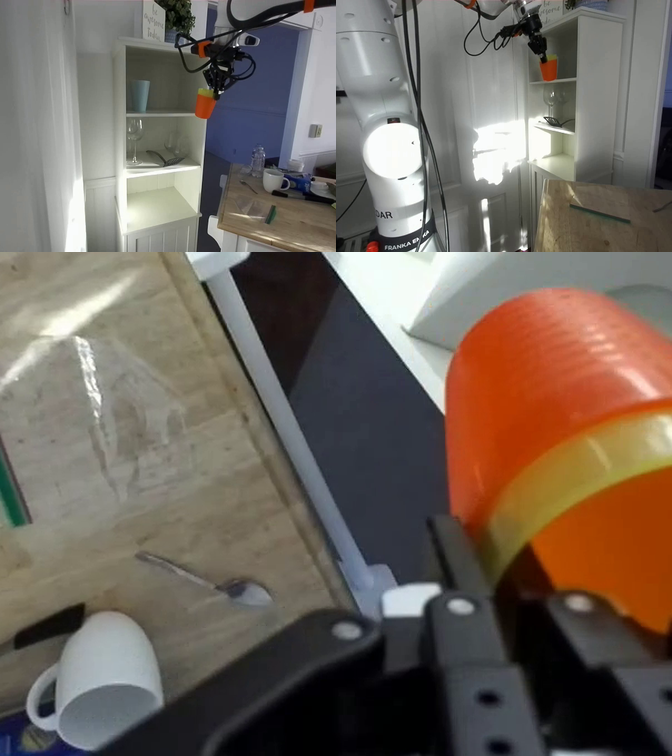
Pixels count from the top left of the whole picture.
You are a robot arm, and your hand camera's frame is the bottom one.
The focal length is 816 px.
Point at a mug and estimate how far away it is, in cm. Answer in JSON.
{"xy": [109, 652], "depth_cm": 74.5}
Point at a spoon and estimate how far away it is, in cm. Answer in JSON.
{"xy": [241, 590], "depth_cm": 83.4}
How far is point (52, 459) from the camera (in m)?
0.696
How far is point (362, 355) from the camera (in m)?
1.792
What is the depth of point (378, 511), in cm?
192.8
